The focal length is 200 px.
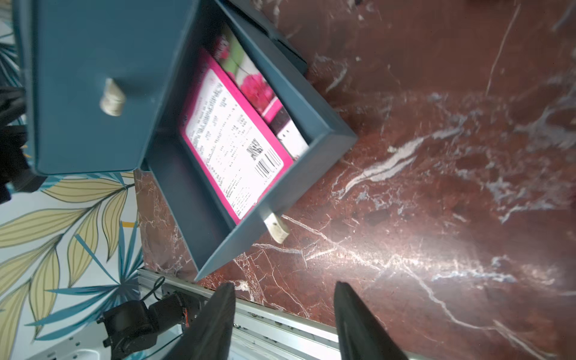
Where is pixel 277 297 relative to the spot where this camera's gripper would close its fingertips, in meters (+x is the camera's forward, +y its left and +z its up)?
(0.223, 0.009, -0.126)

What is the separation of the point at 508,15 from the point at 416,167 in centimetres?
12.3

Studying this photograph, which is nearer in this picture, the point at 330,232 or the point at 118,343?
the point at 330,232

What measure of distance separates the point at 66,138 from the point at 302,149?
0.625 feet

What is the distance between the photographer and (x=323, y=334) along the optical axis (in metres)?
0.271

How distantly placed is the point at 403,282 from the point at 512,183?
0.405 ft

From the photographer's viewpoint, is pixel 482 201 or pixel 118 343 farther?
pixel 118 343

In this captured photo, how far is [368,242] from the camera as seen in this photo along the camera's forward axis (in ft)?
0.752

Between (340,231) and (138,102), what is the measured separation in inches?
9.48

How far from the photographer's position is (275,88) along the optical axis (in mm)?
197

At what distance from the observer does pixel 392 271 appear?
216 millimetres

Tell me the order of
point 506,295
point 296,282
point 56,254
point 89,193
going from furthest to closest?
1. point 89,193
2. point 56,254
3. point 296,282
4. point 506,295

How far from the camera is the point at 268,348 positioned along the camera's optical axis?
0.333 metres

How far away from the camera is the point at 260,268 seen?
0.338m

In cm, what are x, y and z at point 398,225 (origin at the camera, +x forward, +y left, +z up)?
(21.0, -12.0, -4.7)

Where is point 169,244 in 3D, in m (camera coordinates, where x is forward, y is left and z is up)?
(0.540, 0.304, -0.167)

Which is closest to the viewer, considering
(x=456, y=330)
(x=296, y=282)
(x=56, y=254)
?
(x=456, y=330)

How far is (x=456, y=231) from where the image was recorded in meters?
0.183

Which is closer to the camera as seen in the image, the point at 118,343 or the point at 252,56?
the point at 252,56

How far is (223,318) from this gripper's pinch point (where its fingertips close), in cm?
2.9

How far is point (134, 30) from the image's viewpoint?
0.135 meters

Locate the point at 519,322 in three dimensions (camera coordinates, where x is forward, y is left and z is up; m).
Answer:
(0.163, -0.191, -0.110)

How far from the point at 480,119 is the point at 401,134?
0.058 metres

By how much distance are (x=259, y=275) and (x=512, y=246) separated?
11.95 inches

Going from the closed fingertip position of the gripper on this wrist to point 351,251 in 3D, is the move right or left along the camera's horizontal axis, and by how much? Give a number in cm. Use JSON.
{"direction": "right", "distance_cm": 8.1}

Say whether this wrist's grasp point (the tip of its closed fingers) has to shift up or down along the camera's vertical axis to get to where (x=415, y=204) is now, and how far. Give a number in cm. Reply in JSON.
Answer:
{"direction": "up", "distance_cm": 2.5}

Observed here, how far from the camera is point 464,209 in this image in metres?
0.179
